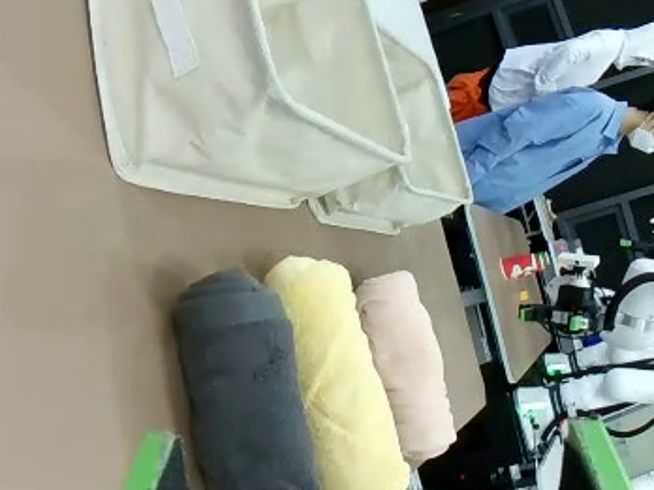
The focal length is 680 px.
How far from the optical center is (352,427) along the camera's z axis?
55.2 cm

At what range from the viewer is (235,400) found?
431 mm

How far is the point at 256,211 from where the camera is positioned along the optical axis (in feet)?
2.075

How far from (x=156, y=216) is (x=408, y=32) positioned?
3.882 ft

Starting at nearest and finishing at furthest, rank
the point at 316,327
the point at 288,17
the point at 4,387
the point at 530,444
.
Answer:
the point at 4,387, the point at 316,327, the point at 288,17, the point at 530,444

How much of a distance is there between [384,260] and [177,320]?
1.598 ft

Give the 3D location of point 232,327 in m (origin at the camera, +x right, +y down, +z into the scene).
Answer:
(-0.062, 0.054, 0.439)

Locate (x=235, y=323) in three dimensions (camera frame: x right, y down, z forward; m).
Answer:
(-0.060, 0.051, 0.440)

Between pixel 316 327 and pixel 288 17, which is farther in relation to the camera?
pixel 288 17

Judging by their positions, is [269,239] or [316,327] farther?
[269,239]

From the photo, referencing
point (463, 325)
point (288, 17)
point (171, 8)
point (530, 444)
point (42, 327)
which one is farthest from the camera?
point (530, 444)

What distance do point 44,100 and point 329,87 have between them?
1.147 feet

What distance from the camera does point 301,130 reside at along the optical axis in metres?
0.472

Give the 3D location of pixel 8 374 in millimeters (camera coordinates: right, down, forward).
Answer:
(-169, 67, 330)

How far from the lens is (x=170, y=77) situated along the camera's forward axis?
448 millimetres

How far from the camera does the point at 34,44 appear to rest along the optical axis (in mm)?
412

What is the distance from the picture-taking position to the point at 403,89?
0.979m

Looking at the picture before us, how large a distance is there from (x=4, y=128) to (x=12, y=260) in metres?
0.081

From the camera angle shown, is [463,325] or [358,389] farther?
[463,325]

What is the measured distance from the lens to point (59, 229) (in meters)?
0.394

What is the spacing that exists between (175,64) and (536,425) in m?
1.947

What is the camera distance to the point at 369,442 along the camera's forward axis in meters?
0.552

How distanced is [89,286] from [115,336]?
0.119ft
